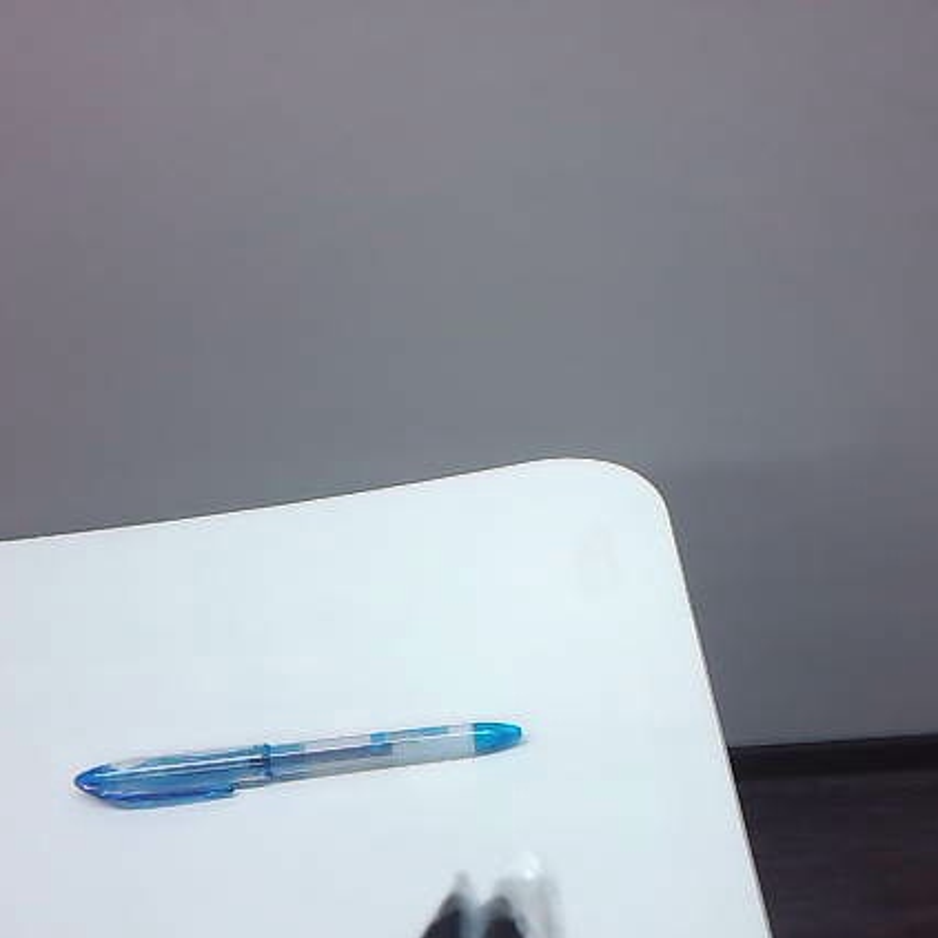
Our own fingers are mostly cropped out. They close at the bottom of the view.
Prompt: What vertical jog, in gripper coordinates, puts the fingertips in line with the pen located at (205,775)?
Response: 177 mm down

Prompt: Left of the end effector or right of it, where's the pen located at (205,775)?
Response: Left

